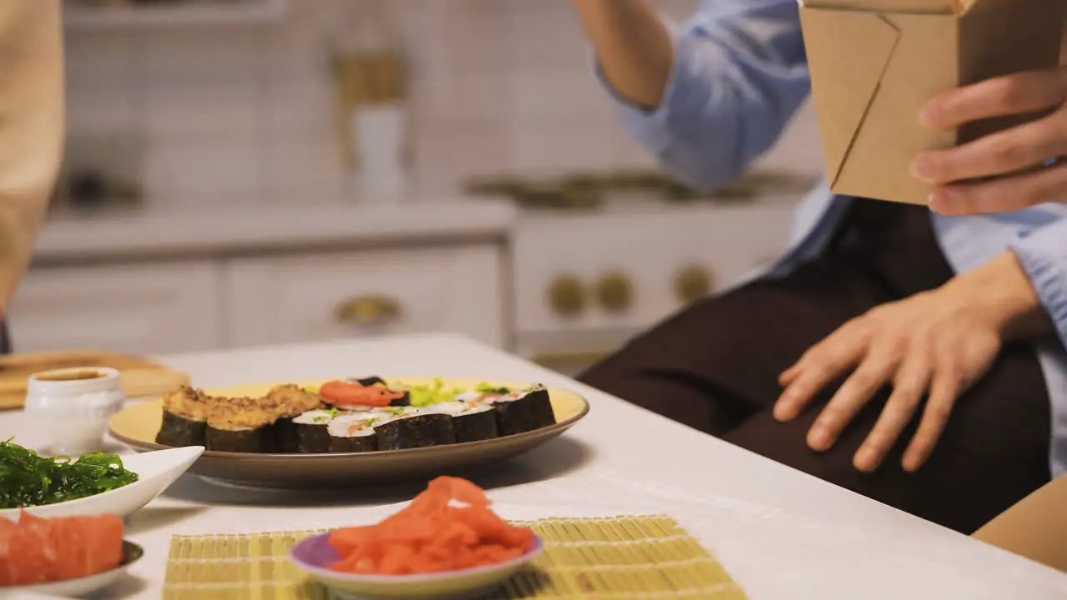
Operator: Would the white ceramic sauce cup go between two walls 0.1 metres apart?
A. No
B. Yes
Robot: B
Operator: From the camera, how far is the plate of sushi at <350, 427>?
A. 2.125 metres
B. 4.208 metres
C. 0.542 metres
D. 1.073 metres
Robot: D
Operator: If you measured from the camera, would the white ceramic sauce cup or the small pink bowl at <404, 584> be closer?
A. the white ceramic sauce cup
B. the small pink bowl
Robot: B
